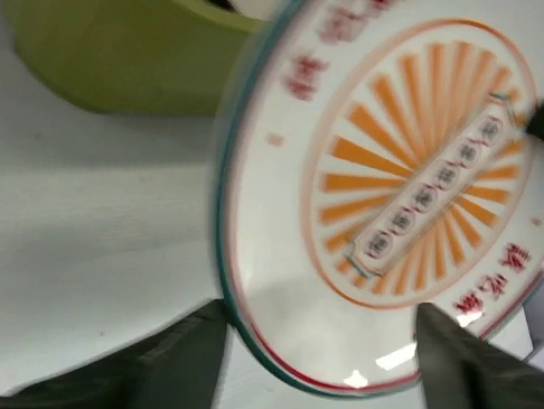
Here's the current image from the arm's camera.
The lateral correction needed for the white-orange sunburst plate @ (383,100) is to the right.
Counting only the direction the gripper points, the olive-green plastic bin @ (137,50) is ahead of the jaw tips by 15.0 centimeters.
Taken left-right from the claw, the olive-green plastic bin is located 10.1 centimeters left.
